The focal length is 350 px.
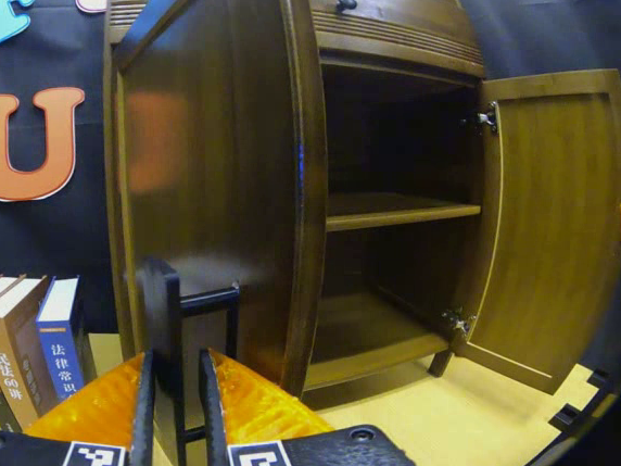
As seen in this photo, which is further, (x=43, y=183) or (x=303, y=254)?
(x=43, y=183)

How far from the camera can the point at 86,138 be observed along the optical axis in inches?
25.23

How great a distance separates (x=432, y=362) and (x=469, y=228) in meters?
0.315

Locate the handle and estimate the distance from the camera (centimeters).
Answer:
[165, 314], 11.0 centimeters

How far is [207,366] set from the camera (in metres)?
0.118

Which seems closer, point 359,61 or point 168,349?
point 168,349

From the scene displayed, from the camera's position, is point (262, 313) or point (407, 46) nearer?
point (262, 313)

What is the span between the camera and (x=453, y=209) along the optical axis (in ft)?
1.618

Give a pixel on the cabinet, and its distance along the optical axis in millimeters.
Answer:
[394, 122], 749 millimeters

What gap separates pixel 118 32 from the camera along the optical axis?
0.847 feet

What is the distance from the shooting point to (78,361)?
0.327 meters

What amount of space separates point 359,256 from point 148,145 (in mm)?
731

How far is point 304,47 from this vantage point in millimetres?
105

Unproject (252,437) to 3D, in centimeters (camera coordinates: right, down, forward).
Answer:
(-0.9, 6.1, 7.7)

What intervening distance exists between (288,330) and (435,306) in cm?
63.5

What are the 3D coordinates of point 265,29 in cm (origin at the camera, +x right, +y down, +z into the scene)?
(-1.0, -8.4, 10.8)

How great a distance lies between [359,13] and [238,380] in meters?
0.467

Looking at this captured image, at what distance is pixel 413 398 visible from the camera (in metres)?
0.585

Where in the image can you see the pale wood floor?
(459,431)

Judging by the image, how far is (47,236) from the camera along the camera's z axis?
640 mm
